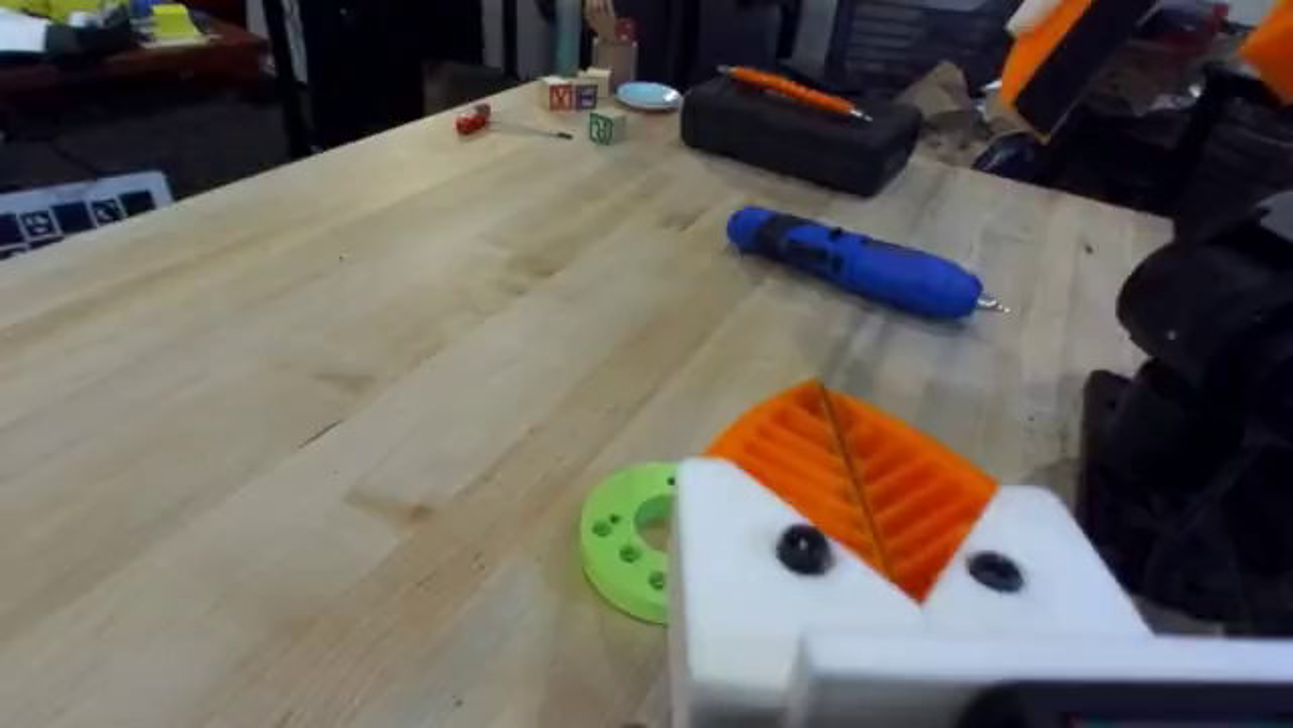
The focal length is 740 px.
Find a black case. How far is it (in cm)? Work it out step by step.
Position in the image: (797, 124)
Edge pixels: (684, 119), (909, 155)
Apparent span = sqrt((909 - 684)**2 + (155 - 119)**2) = 228 px
Actual span ~ 24.7 cm
Depth = focal length * actual span / apparent span = 740 * 24.7 / 228 = 80.2 cm
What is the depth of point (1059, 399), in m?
0.508
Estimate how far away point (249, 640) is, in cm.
30.7
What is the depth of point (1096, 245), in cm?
72.6
